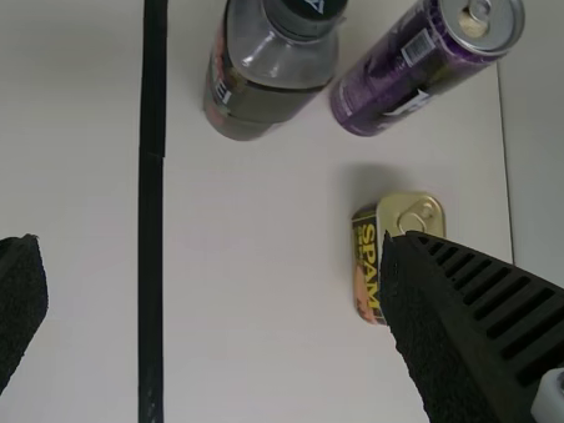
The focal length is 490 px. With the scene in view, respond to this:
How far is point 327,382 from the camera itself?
0.382 m

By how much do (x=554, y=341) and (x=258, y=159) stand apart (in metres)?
0.329

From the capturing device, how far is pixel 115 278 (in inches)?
13.71

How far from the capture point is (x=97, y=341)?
0.338m

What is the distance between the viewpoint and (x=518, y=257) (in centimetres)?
45.0

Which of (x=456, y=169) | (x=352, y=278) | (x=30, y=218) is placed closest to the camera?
(x=30, y=218)

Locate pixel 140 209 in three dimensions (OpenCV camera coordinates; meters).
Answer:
(-0.106, -0.002, 0.361)

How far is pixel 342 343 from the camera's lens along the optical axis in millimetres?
390

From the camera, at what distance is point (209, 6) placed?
40.2cm

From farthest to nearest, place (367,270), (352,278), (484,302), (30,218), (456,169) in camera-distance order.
(456,169) > (352,278) > (367,270) > (30,218) > (484,302)

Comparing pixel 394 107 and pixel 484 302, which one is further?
pixel 394 107

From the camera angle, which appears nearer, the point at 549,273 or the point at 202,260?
the point at 202,260

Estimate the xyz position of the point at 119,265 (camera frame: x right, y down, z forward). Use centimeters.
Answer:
(-11.9, 3.9, 35.1)

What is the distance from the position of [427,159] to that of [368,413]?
0.219m

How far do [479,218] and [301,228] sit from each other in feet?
0.550

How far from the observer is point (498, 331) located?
0.083 m

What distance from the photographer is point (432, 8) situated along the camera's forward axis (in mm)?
283

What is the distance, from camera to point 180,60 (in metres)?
0.388

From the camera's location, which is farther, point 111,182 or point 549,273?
point 549,273

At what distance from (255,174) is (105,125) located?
12.1 centimetres

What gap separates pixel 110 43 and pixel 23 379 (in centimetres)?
25.6

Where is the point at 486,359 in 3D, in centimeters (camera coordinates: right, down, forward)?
(3.1, 2.2, 7.5)

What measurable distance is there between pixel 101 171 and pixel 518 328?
1.080 feet
